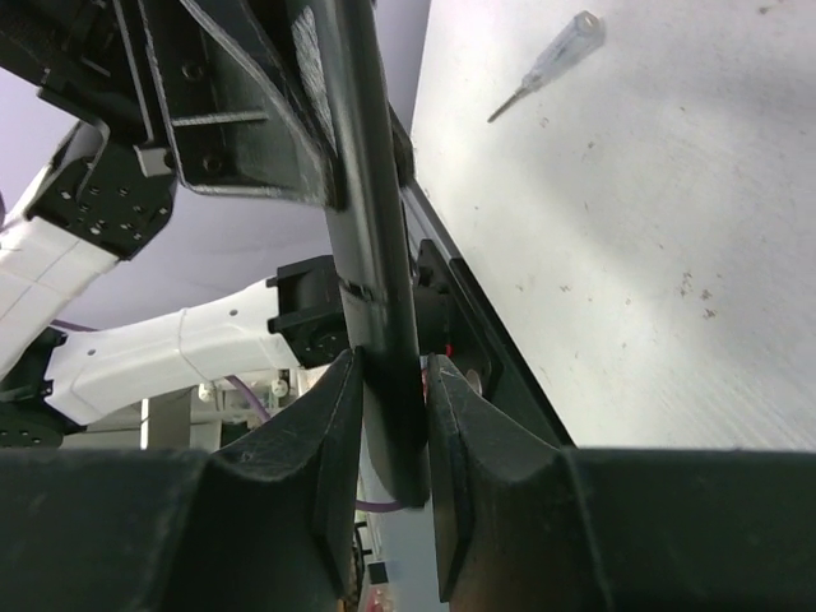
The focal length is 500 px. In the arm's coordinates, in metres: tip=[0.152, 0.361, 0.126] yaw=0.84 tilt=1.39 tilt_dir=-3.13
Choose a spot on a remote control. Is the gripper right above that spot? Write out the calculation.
Remote control: at (367, 244)
Spot straight below the gripper: (734, 350)
Error right in the picture ≈ 0.022 m, ignoring height (the point only appears left of the landing spot because of the viewpoint)
Error up in the picture ≈ 0.035 m
Picture right, in the arm's axes = (cos(yaw), sin(yaw)) = (cos(0.84), sin(0.84)) = (0.667, 0.745)
Picture up, in the arm's axes = (-sin(yaw), cos(yaw)) = (-0.745, 0.667)
Move = error right · picture right + error up · picture up = 0.022 · (0.667, 0.745) + 0.035 · (-0.745, 0.667) = (-0.011, 0.040) m
Target = tip + move = (0.152, 0.361) + (-0.011, 0.040) = (0.141, 0.401) m
Distance to move = √((-0.011)² + 0.040²) = 0.041 m
Lined up (within 0.02 m)? 0.041 ≥ 0.02, so no
